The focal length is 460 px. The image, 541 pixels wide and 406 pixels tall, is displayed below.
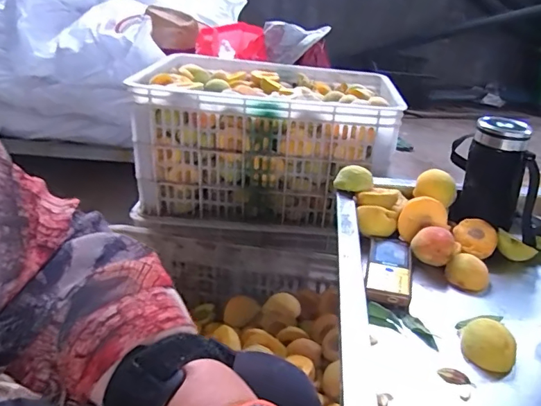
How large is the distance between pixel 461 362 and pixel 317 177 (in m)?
0.492

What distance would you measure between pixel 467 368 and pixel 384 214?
243mm

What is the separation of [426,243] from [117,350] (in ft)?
1.448

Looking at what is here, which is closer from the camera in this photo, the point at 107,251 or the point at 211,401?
the point at 211,401

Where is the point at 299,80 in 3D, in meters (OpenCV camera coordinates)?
(0.071, -0.287, 1.070)

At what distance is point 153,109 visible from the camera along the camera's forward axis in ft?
2.789

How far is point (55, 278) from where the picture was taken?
0.271 metres

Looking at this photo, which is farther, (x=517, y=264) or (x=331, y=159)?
(x=331, y=159)

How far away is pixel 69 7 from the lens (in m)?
1.652

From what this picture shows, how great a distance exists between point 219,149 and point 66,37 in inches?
35.09

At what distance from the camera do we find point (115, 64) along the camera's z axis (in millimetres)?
1404

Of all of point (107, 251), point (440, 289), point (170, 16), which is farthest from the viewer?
point (170, 16)

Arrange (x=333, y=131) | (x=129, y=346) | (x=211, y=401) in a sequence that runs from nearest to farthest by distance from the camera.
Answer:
(x=211, y=401)
(x=129, y=346)
(x=333, y=131)

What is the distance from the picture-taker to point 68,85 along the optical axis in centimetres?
153.0

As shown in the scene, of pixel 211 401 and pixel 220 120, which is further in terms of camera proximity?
pixel 220 120

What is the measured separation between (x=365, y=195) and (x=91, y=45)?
1106mm

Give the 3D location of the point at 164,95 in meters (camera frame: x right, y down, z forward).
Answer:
(-0.179, -0.187, 0.828)

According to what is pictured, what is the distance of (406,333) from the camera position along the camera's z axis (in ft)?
1.621

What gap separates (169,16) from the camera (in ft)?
4.923

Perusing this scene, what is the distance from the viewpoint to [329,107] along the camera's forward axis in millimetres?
818

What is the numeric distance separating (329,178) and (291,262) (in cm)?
17.4

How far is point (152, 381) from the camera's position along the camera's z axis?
0.233m

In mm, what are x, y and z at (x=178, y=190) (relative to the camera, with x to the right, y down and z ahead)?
(-171, -26, 922)
